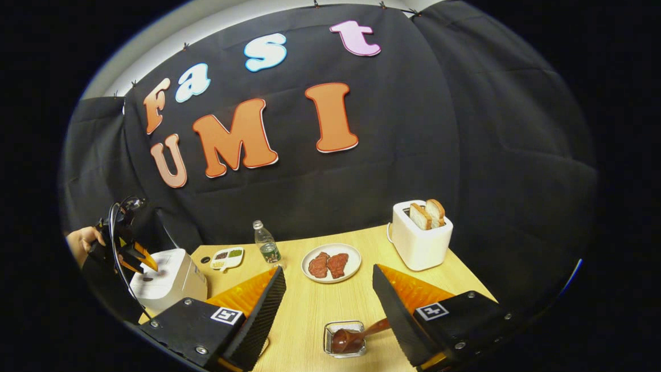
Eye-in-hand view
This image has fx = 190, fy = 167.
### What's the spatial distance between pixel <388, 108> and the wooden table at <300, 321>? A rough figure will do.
Approx. 83 centimeters.

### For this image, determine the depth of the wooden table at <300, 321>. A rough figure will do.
Approx. 33 centimeters.

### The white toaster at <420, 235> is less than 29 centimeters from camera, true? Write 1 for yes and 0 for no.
0

